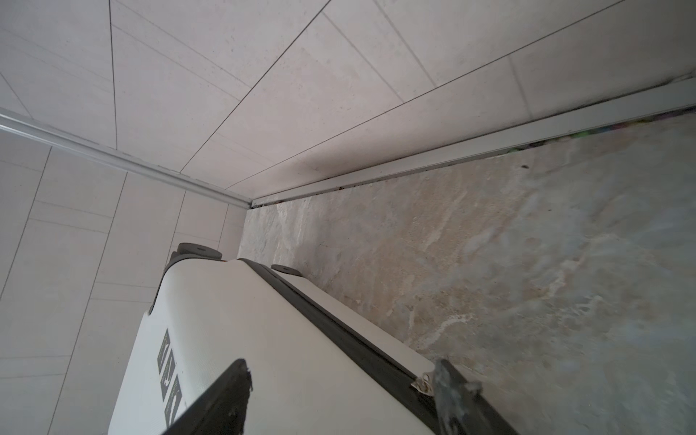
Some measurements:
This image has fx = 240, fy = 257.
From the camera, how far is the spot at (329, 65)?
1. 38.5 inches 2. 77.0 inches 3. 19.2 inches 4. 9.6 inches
4
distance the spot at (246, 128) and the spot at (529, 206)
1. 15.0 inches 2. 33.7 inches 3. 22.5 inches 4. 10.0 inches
1
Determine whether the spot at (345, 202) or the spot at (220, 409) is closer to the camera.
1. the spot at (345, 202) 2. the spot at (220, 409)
2
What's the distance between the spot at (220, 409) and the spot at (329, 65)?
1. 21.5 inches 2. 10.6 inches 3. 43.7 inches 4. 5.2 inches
2
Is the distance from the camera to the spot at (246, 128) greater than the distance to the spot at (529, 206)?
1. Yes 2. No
1
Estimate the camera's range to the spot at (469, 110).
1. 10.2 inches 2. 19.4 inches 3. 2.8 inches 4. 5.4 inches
1
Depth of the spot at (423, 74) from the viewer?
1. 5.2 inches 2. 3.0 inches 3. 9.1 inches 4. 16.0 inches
3
